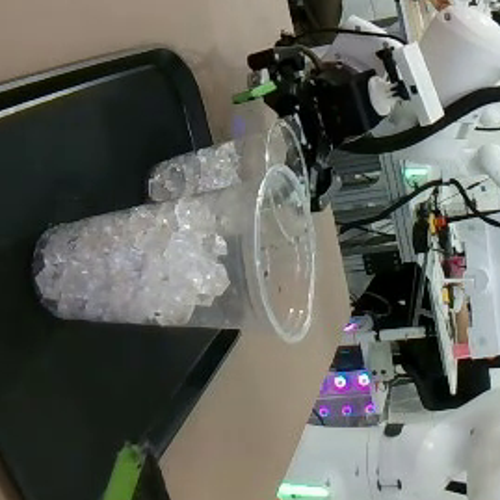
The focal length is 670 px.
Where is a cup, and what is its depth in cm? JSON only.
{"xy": [222, 257], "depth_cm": 32.0}
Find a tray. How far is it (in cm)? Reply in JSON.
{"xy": [15, 158], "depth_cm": 35.7}
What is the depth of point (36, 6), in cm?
37.9
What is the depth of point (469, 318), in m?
2.699
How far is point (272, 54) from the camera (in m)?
0.563
